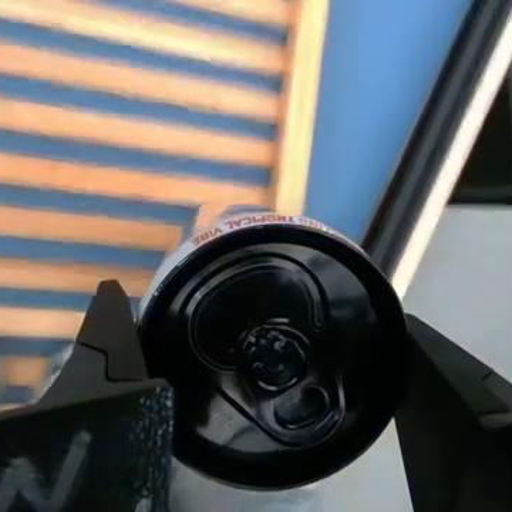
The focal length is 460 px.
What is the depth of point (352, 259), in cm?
9.3
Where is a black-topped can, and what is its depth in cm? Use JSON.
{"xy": [273, 333], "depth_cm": 9.4}
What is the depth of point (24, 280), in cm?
24.0
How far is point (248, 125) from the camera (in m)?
0.265
